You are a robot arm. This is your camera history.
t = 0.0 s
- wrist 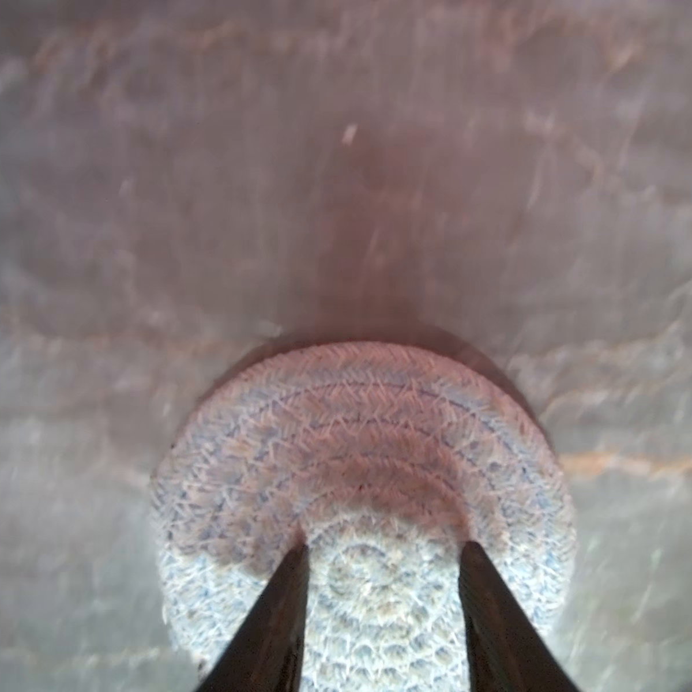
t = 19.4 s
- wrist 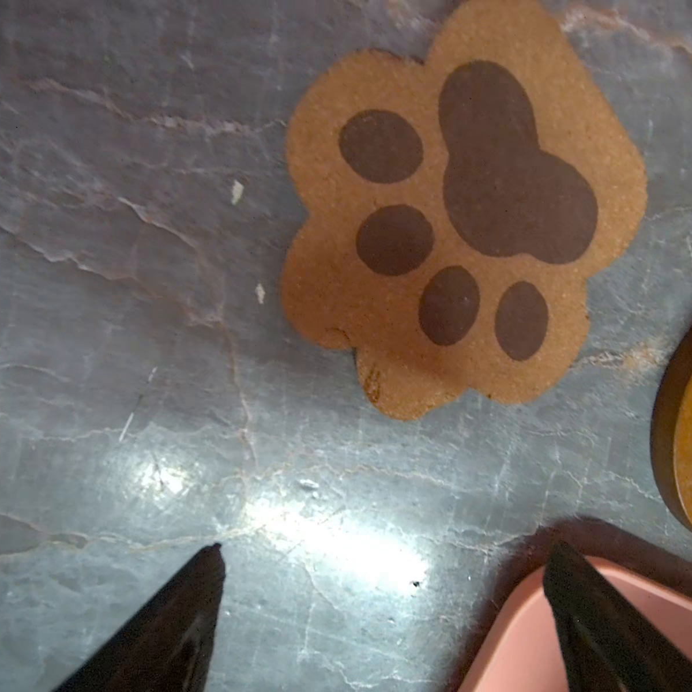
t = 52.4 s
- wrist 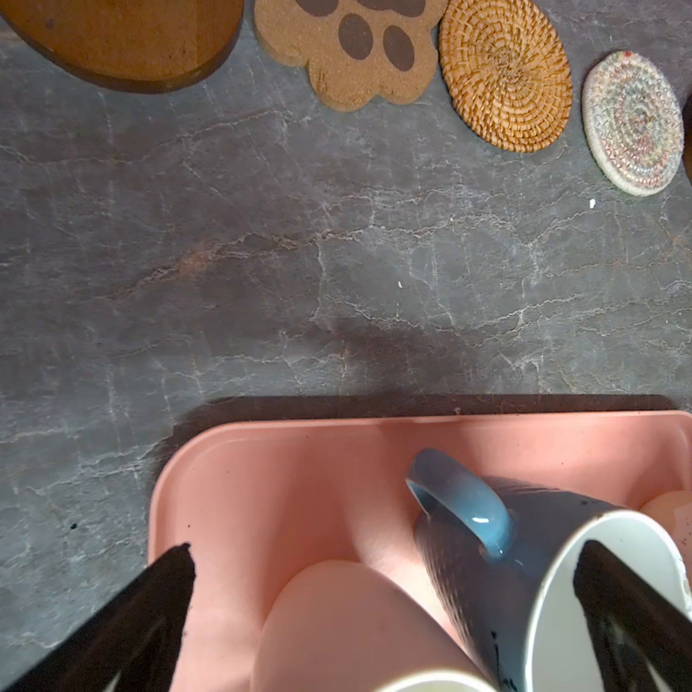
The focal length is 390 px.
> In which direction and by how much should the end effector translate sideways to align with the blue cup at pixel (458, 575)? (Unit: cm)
3.1cm right.
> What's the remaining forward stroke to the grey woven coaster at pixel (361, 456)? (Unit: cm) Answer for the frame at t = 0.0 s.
Approx. 0.9cm.
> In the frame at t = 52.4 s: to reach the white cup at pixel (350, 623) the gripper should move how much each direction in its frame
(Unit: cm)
1.1cm left, 5.3cm down and 1.8cm forward.
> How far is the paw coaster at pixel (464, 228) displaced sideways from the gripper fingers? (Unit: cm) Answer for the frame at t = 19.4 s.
2.8cm right.
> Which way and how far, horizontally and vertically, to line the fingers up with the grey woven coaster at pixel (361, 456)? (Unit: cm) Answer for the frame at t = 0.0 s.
0.5cm left and 2.5cm up.
